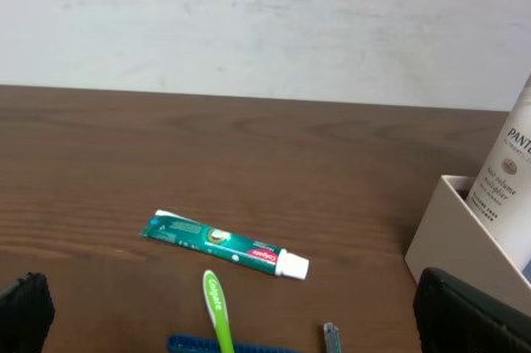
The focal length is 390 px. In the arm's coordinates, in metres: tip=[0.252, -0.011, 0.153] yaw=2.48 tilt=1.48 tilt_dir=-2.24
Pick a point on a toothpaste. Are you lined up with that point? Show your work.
Toothpaste: pixel (224, 243)
Spot straight below the gripper: below the picture
Error right in the picture: about 0.014 m
Error up in the picture: about 0.169 m
Picture right, in the arm's axes = (cos(yaw), sin(yaw)) = (cos(2.48), sin(2.48)) = (-0.789, 0.614)
Picture up, in the arm's axes = (-sin(yaw), cos(yaw)) = (-0.614, -0.789)
Move = error right * picture right + error up * picture up = 0.014 * (-0.789, 0.614) + 0.169 * (-0.614, -0.789) = (-0.115, -0.125) m
Target = tip + move = (0.252, -0.011) + (-0.115, -0.125) = (0.137, -0.136) m
Distance to move = sqrt((-0.115)^2 + (-0.125)^2) = 0.170 m
Lined up (within 0.02 m)? 0.170 >= 0.02, so no
